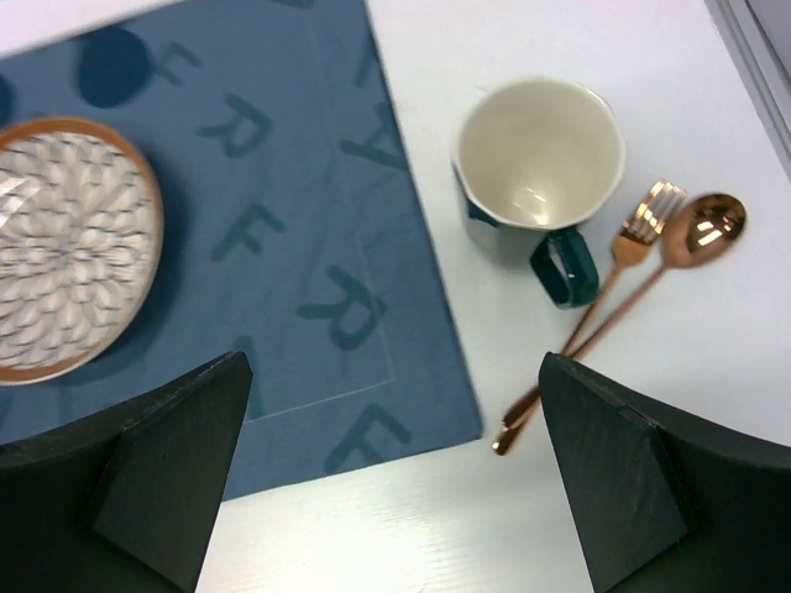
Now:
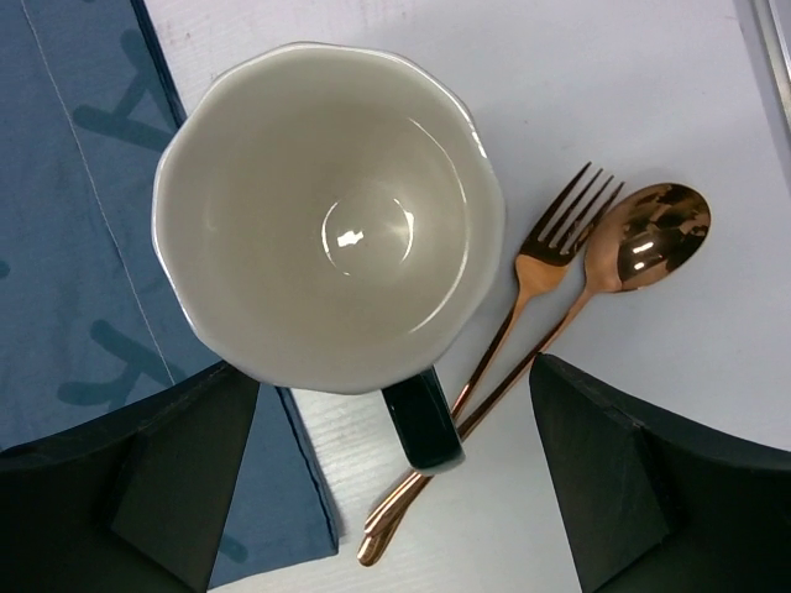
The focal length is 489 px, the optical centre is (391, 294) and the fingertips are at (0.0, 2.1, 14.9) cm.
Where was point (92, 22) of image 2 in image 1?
[359, 98]
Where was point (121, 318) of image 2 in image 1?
[348, 264]
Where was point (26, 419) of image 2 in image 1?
[273, 325]
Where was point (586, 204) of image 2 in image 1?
[661, 208]
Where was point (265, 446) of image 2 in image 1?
[435, 357]
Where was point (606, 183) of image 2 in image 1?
[675, 194]
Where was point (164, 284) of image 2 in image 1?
[379, 243]
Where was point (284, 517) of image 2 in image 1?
[443, 410]
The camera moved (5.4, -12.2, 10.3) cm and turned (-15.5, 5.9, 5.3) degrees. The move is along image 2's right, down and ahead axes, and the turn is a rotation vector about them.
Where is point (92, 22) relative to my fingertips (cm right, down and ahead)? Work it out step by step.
In image 1: (359, 98)
Lens distortion: small
With the camera's turn undone = (359, 98) rotated by (15.5, -5.9, -5.3) degrees = (270, -76)
Disparity in x = 270 - 92 = 178 px
Pixels from centre = 270 - 391 = -121 px
Depth = (focal length * move right - pixels from centre * move ahead) / disparity = (489 * 5.4 - (-121) * 10.3) / 178 = (2640.6 - (-1246.3)) / 178 = 3886.9 / 178 = 21.8 cm
Right of the camera ≈ -13.5 cm
Down from the camera ≈ -12.3 cm
From the fingertips = (right, down, depth) - fingertips = (-13.5, -12.3, 21.8) - (0.0, 2.1, 14.9) = (-13.5, -14.4, 6.9) cm
If I closed now, would that point be between the fingertips? no
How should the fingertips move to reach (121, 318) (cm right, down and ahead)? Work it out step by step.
In image 1: (348, 264)
Lens distortion: small
With the camera's turn undone = (348, 264) rotated by (15.5, -5.9, -5.3) degrees = (283, 131)
Disparity in y = 131 - 318 = -187 px
Pixels from centre = 131 - 294 = -163 px
Depth = (focal length * move down - pixels from centre * move ahead) / disparity = (489 * (-12.2) - (-163) * 10.3) / (-187) = (-5965.8 - (-1678.9)) / (-187) = -4286.9 / (-187) = 22.9 cm
Right of the camera ≈ -12.8 cm
Down from the camera ≈ 1.1 cm
From the fingertips = (right, down, depth) - fingertips = (-12.8, 1.1, 22.9) - (0.0, 2.1, 14.9) = (-12.8, -1.0, 8.0) cm
If I closed now, would that point be between the fingertips? no
